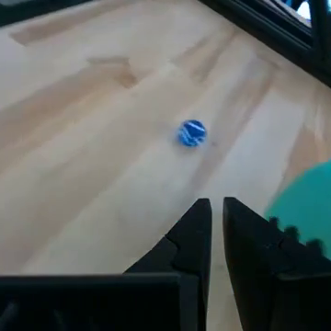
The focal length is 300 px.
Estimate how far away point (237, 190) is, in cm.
20.6
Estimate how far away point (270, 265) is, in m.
0.064
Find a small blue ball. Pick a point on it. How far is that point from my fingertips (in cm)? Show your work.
Where the fingertips would meet: at (224, 214), depth ≈ 10.9 cm
Small blue ball: at (191, 133), depth ≈ 21.1 cm
Forward = object depth - fingertip depth = 21.1 - 10.9 = 10.2 cm
Right of the fingertips ≈ -1.3 cm
Down from the fingertips ≈ -3.9 cm
Distance = √(forward² + right² + down²) = √(10.2² + (-1.3)² + (-3.9)²) = 11.0 cm
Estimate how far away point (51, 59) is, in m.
0.215
